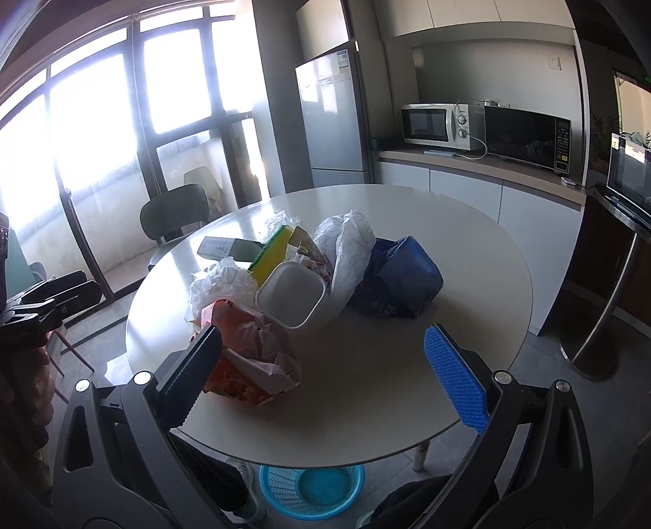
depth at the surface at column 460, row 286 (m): 0.31
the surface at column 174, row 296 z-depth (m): 0.39
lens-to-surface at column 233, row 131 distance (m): 1.99
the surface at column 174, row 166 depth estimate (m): 1.99
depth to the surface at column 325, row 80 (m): 1.36
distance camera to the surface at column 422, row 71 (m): 1.22
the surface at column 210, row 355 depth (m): 0.10
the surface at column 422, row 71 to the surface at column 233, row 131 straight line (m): 1.67
